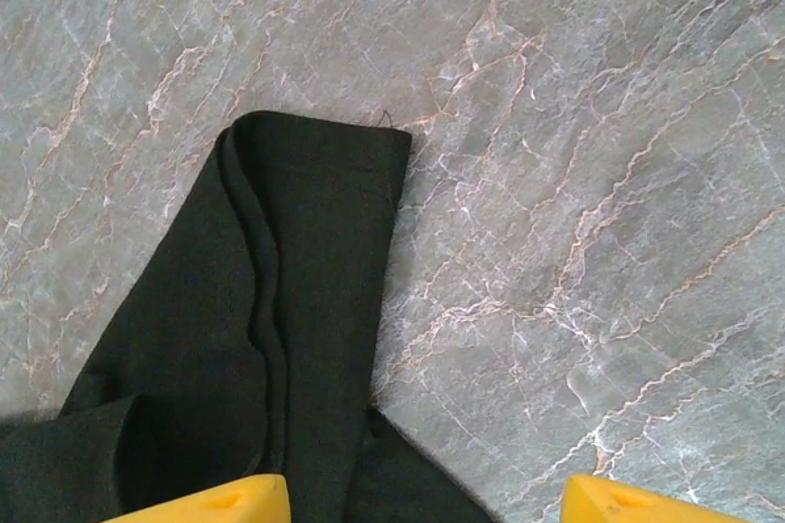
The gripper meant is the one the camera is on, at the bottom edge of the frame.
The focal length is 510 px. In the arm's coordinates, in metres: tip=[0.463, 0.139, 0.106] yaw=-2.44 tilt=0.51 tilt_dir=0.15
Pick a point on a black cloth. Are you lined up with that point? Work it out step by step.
Black cloth: pixel (226, 374)
Going straight down, the gripper lands at: (536, 367)
Offset right in the picture ~ -0.129 m
Offset up in the picture ~ -0.018 m
Picture right, in the arm's axes = (cos(yaw), sin(yaw)) = (cos(-2.44), sin(-2.44)) = (-0.764, -0.645)
Picture up, in the arm's axes = (-sin(yaw), cos(yaw)) = (0.645, -0.764)
Move = offset right * picture right + offset up * picture up = -0.129 * (-0.764, -0.645) + (-0.018) * (0.645, -0.764) = (0.087, 0.097) m
Goal = tip + move = (0.463, 0.139) + (0.087, 0.097) = (0.550, 0.236) m
Length of the move = sqrt(0.087**2 + 0.097**2) = 0.130 m
Lined up (within 0.02 m)? 0.130 >= 0.02, so no
